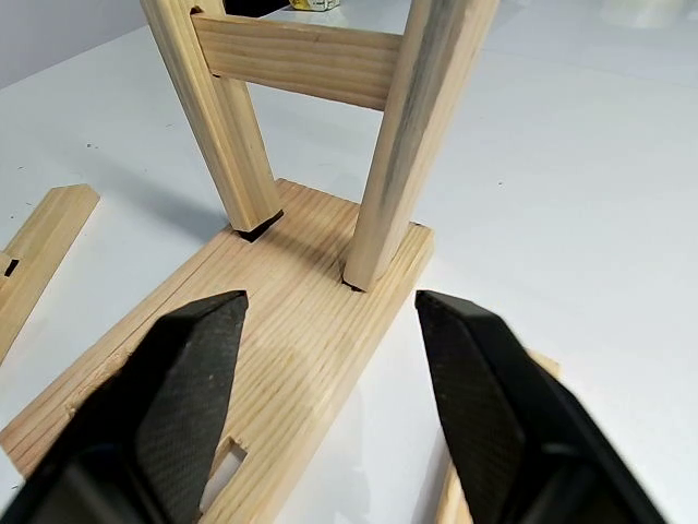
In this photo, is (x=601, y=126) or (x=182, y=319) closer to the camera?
(x=182, y=319)

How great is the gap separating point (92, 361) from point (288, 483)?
0.13 meters

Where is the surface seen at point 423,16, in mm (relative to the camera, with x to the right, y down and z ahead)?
(25, -79, 100)

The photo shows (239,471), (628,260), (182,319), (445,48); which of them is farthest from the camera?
(628,260)

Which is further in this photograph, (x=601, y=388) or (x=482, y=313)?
(x=601, y=388)

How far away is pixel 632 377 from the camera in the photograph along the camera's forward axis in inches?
6.63

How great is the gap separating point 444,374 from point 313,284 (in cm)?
12.7

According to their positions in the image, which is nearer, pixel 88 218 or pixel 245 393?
pixel 245 393

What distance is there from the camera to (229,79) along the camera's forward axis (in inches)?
7.20

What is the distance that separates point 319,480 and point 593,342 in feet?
0.53

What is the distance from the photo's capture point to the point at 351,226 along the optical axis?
0.745ft

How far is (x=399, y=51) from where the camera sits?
0.11 metres

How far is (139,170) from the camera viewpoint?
34.1 centimetres

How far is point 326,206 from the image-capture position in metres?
0.24

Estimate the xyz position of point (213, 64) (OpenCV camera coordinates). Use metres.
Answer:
(-0.065, -0.111, 0.170)

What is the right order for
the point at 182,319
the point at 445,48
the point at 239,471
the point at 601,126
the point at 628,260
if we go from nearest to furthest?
the point at 182,319 < the point at 445,48 < the point at 239,471 < the point at 628,260 < the point at 601,126

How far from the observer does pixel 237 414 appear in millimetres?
159

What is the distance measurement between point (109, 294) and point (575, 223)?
0.34 m

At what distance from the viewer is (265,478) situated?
0.467 ft

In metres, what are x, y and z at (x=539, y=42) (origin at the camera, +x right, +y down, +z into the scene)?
(0.255, -0.305, 0.421)

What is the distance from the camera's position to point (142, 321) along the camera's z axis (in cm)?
19.9

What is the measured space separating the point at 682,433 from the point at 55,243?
1.381 feet

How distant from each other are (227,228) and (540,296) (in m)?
0.21
